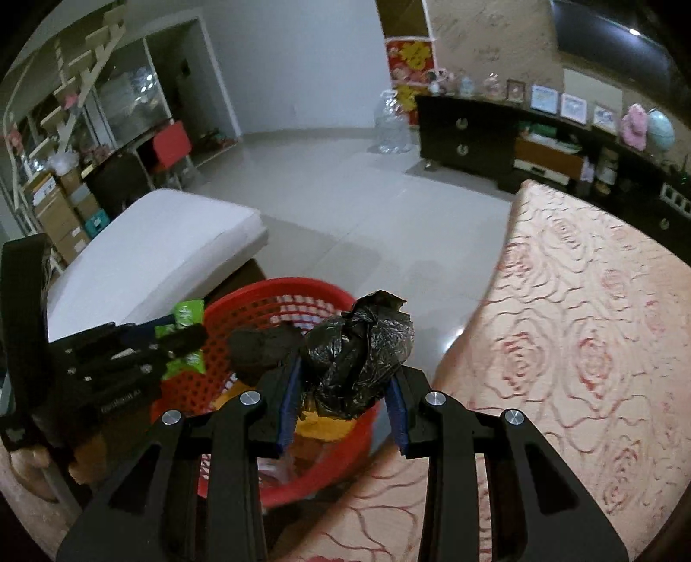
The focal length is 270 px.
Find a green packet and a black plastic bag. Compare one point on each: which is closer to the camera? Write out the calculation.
Green packet: at (188, 313), depth: about 18.4 cm
Black plastic bag: at (353, 352), depth: about 9.9 cm
Comparison: 9.9 < 18.4
Answer: black plastic bag
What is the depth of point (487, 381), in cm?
20.4
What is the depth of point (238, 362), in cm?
22.7
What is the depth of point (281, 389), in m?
0.084
